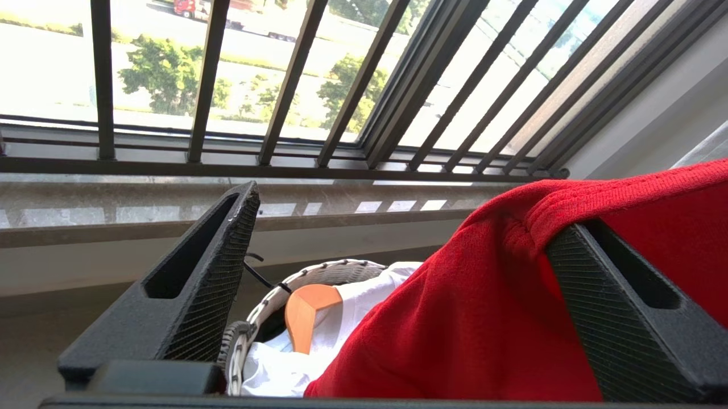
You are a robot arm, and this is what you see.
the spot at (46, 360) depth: 0.65 m
